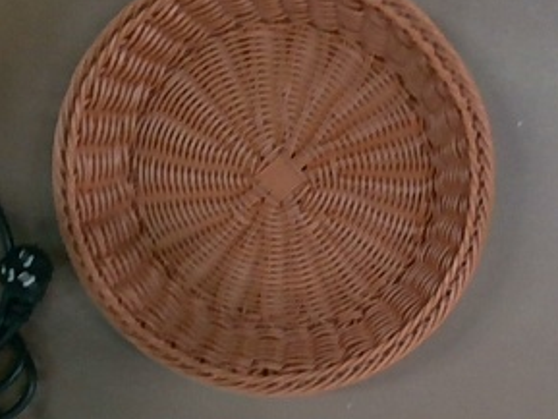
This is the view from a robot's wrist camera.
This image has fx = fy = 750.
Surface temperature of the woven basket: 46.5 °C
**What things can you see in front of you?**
A round wicker basket and a black cable

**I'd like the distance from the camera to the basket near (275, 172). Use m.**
Roughly 0.550 m.

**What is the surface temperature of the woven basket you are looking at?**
46.5 °C

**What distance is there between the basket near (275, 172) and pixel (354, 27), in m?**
Roughly 0.116 m.

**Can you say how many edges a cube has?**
12 edges

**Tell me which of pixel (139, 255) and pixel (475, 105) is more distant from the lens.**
Pixel (139, 255).

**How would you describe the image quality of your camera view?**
The image is slightly soft and low in resolution, with dim, muted lighting.

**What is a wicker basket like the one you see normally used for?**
It is normally used for holding or serving things such as bread or fruit.

